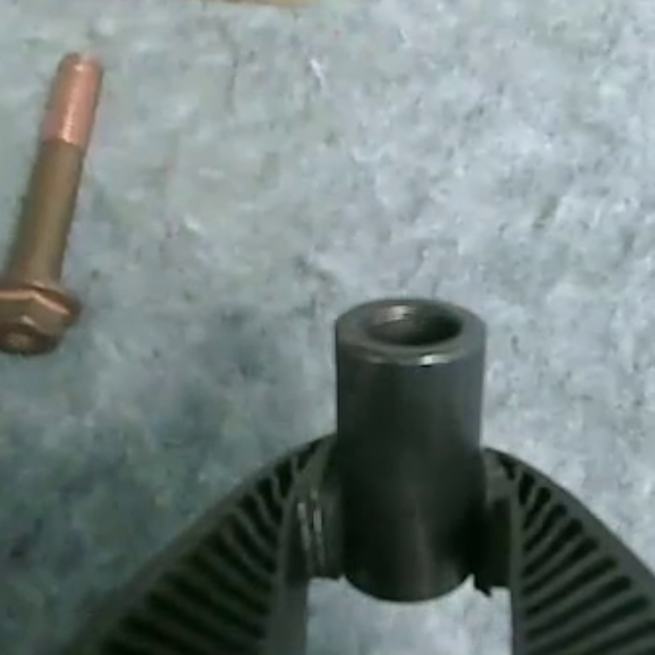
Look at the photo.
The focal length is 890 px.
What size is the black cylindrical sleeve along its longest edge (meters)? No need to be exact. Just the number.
0.04
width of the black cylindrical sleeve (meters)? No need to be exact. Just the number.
0.02
